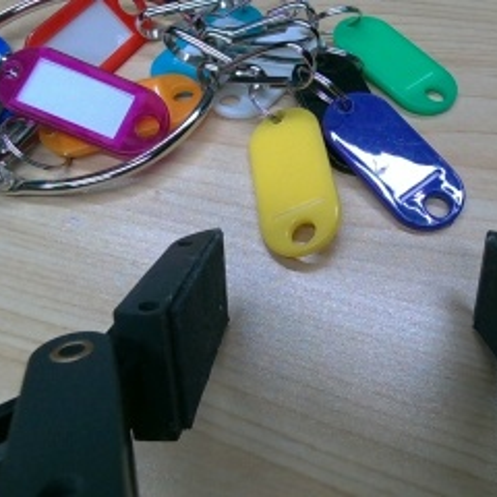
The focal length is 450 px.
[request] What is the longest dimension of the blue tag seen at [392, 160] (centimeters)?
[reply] 4.7 cm
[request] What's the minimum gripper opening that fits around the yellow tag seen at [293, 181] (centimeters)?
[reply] 2.2 cm
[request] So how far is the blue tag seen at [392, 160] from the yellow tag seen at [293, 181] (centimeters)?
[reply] 2.8 cm
